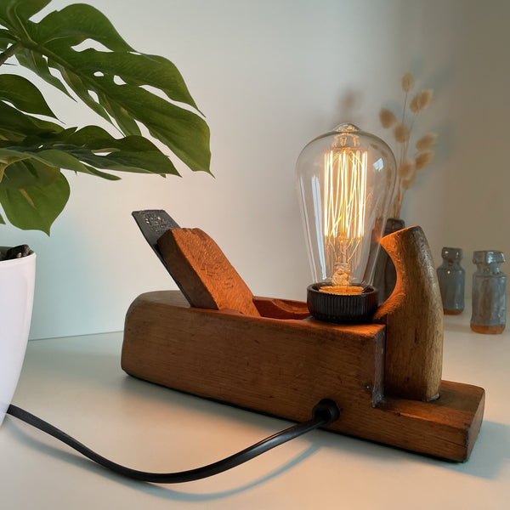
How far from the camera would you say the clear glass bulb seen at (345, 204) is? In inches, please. 21.7 inches
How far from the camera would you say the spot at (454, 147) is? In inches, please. 33.5 inches
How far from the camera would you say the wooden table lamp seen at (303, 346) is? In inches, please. 19.2 inches
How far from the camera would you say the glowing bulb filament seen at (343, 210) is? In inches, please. 21.7 inches
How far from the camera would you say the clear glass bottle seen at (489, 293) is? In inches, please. 27.7 inches
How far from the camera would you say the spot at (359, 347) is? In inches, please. 18.6 inches
